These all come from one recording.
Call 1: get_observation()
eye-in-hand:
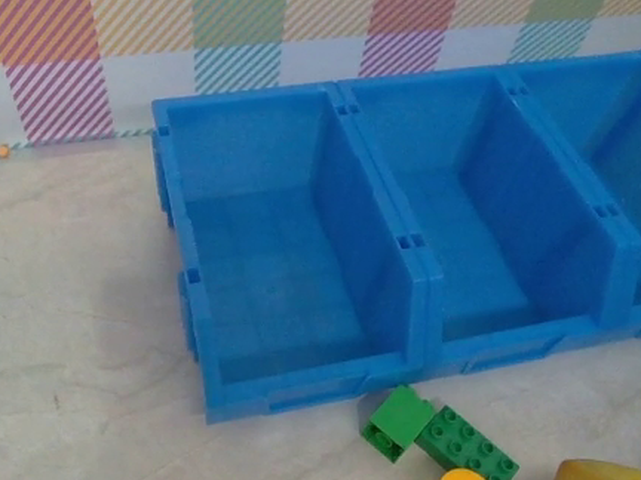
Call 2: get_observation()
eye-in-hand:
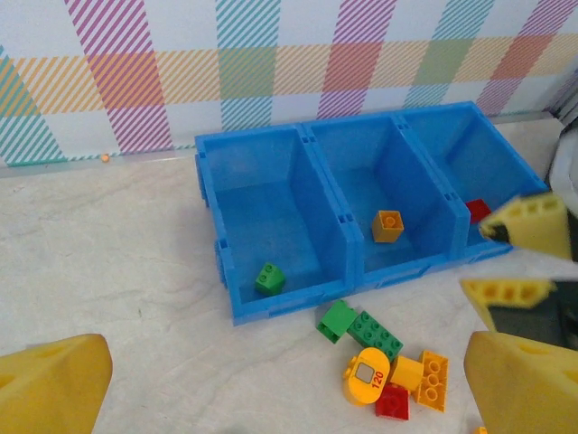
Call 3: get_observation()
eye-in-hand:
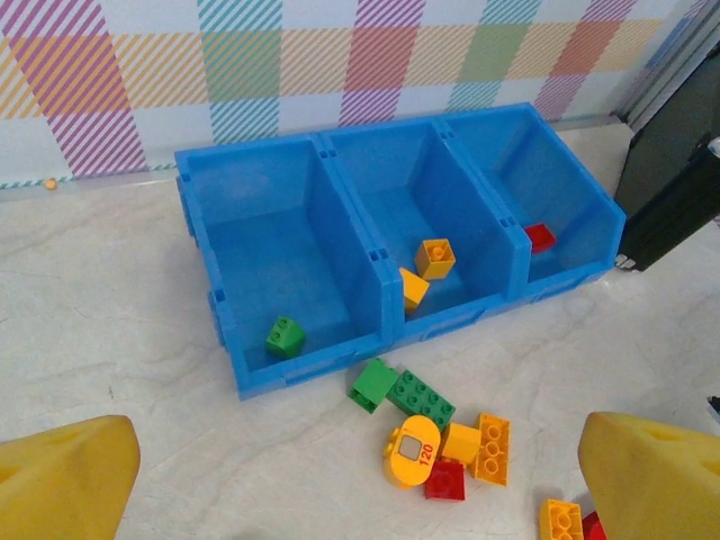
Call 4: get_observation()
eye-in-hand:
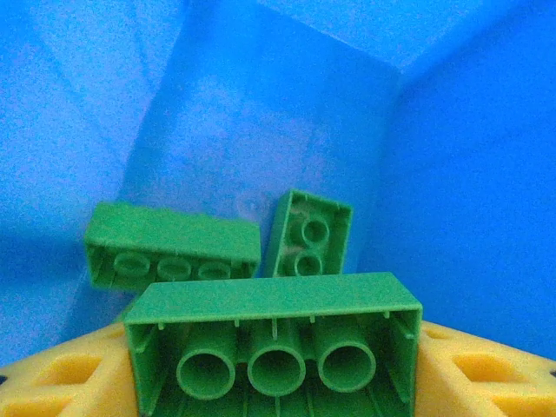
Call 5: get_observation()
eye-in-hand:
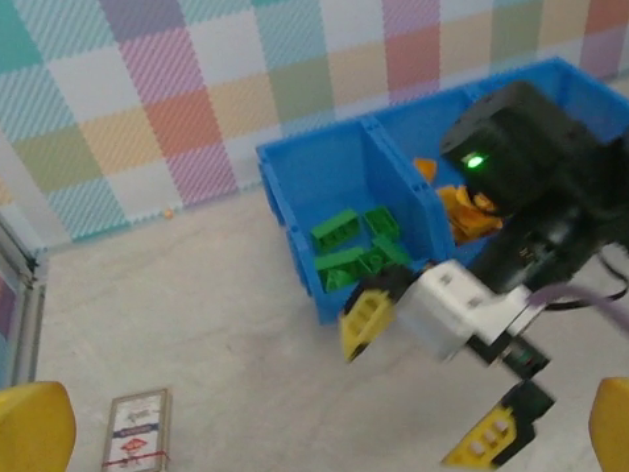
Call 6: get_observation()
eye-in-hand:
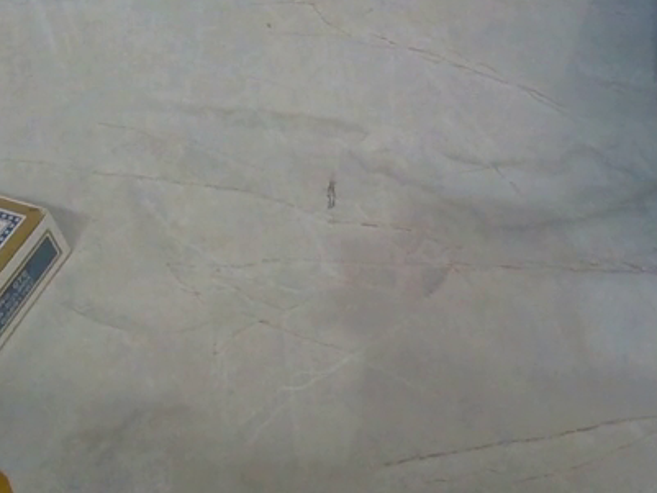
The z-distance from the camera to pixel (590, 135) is 20.6 centimetres.
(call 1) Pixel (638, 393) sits 48.6 centimetres from the camera.
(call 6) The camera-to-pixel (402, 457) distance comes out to 14.3 centimetres.
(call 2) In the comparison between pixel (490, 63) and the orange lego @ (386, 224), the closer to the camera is the orange lego @ (386, 224).
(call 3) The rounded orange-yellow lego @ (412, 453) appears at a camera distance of 40.0 centimetres.
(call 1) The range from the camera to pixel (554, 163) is 47.9 centimetres.
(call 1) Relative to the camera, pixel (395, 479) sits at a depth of 41.1 centimetres.
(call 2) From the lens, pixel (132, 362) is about 41.4 centimetres away.
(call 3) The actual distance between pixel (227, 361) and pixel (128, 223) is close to 21.1 centimetres.
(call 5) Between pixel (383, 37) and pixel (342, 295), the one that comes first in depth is pixel (342, 295).
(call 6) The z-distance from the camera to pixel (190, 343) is 16.2 centimetres.
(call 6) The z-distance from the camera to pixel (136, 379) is 15.6 centimetres.
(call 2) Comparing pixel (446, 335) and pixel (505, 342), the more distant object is pixel (446, 335).
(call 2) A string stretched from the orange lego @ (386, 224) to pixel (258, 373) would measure 27.2 centimetres.
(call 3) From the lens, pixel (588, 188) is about 52.8 centimetres away.
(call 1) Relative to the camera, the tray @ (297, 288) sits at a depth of 49.4 centimetres.
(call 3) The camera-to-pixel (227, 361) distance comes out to 44.8 centimetres.
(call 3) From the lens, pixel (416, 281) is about 49.5 centimetres away.
